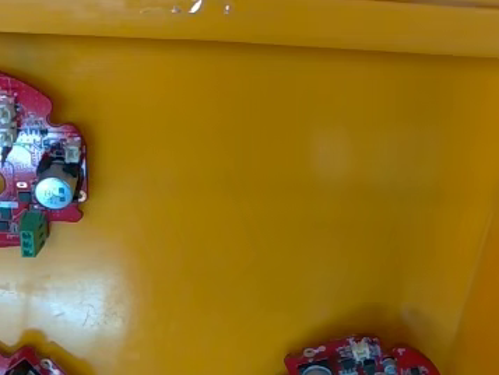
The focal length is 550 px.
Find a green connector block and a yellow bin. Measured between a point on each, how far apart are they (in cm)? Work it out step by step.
Green connector block: pixel (32, 231), depth ≈ 23.9 cm
Yellow bin: pixel (287, 35), depth ≈ 16.6 cm
Offset across the image ≈ 12.1 cm
Depth offset = 23.9 − 16.6 = 7.3 cm
Straight-line distance = √(offset across the image² + depth offset²) = √(12.1² + 7.3²) = 14.1 cm
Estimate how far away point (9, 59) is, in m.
0.23
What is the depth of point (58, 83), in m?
0.23
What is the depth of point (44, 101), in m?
0.22
